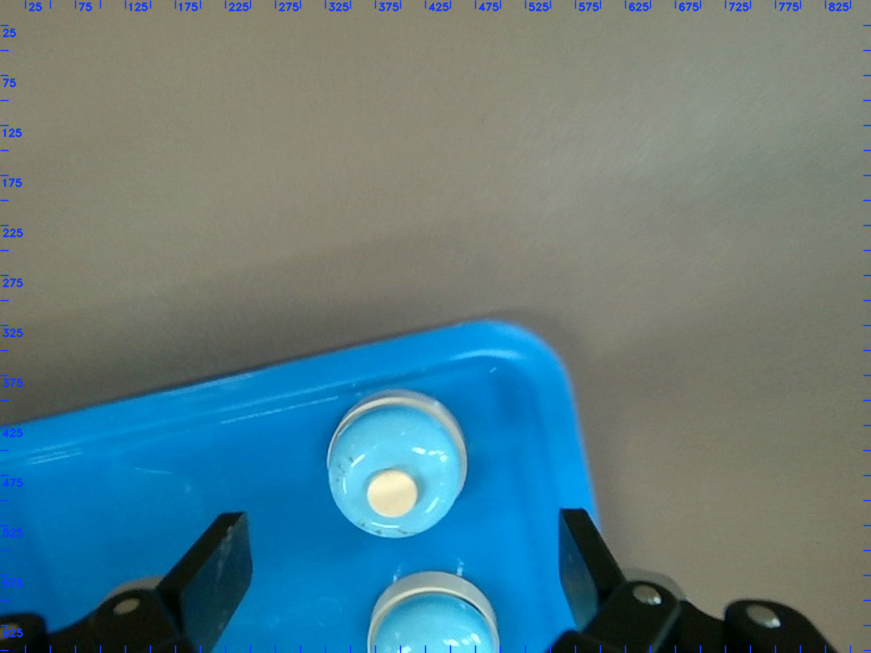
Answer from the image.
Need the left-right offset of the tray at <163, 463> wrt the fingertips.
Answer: Left: 12.2 centimetres
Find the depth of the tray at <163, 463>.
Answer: 25.4 centimetres
